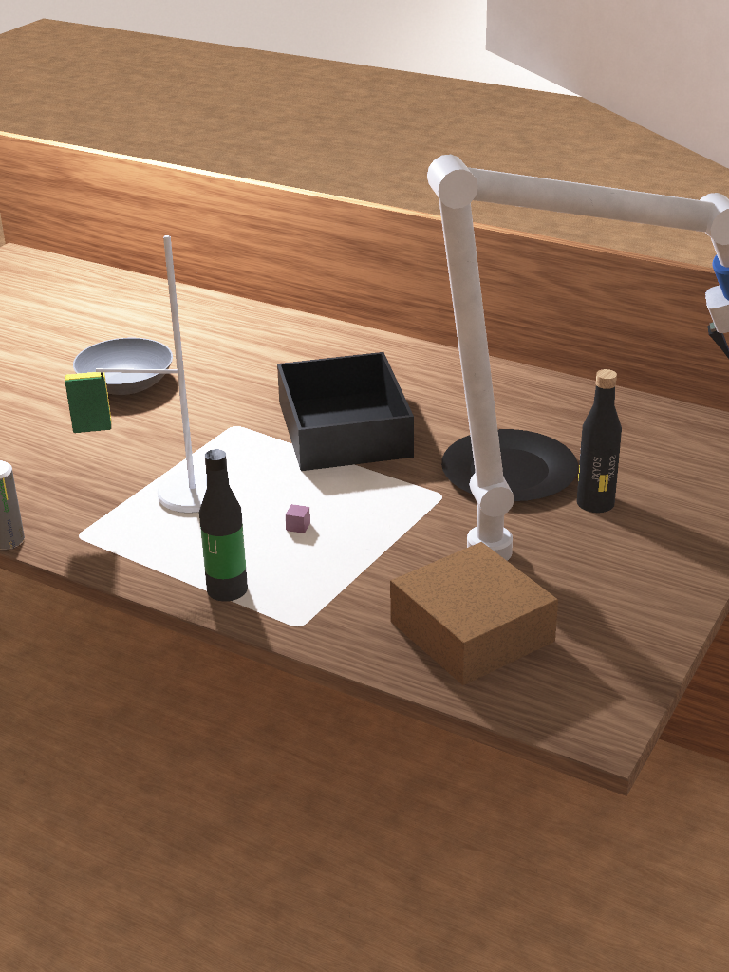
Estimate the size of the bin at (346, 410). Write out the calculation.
Physical size: about 21.1 cm
Endpoints: (284, 418), (406, 403)
Size in pixels = sqrt((406 - 284)^2 + (418 - 403)^2) = 123 px
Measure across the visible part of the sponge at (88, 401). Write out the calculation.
Physical size: about 6.1 cm
Endpoints: (68, 405), (107, 399)
Size in pixels = sqrt((107 - 68)^2 + (405 - 399)^2) = 39 px
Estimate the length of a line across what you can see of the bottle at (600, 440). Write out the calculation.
Physical size: about 5.7 cm
Endpoints: (582, 439), (620, 442)
Size in pixels = sqrt((620 - 582)^2 + (442 - 439)^2) = 38 px
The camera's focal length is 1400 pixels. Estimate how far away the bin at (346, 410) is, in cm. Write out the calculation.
Depth = focal length * physical size / size in pixels = 1400 * 21.1 / 123 = 240.2 cm
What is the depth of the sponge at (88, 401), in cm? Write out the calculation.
Depth = focal length * physical size / size in pixels = 1400 * 6.1 / 39 = 219.0 cm
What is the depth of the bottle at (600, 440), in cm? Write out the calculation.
Depth = focal length * physical size / size in pixels = 1400 * 5.7 / 38 = 210.0 cm
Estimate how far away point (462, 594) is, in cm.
191.2
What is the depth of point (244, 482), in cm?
229.7
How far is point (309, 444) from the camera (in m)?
2.299
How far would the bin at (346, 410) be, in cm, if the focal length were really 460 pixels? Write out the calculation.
Depth = focal length * physical size / size in pixels = 460 * 21.1 / 123 = 78.9 cm
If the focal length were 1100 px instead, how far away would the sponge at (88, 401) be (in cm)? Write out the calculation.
Depth = focal length * physical size / size in pixels = 1100 * 6.1 / 39 = 172.1 cm
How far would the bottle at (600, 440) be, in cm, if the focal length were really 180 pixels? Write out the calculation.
Depth = focal length * physical size / size in pixels = 180 * 5.7 / 38 = 27.0 cm
